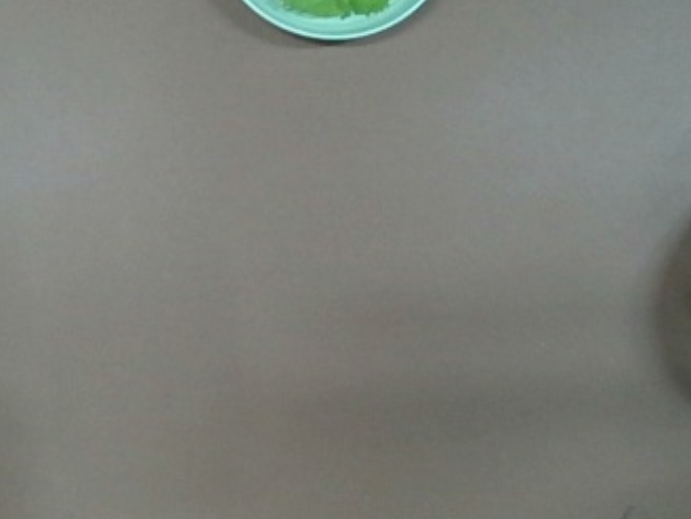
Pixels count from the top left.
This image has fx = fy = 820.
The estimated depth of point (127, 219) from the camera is 643 millimeters.
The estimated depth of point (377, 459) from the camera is 693 millimeters.
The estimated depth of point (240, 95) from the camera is 654 millimeters.
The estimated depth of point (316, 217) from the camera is 671 millimeters.
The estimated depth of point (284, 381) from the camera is 674 millimeters.
